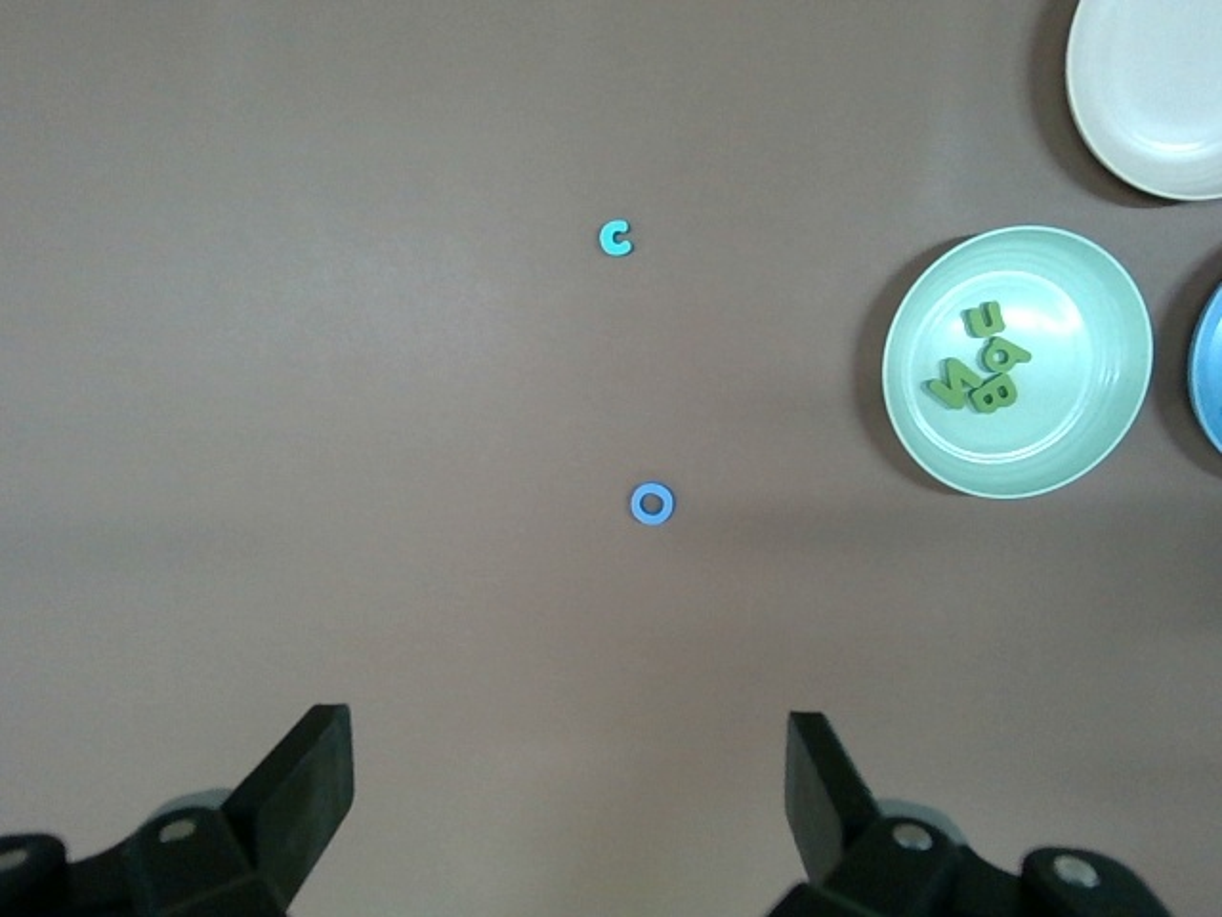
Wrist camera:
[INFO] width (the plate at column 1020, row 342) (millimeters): 199
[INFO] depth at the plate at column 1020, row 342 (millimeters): 555
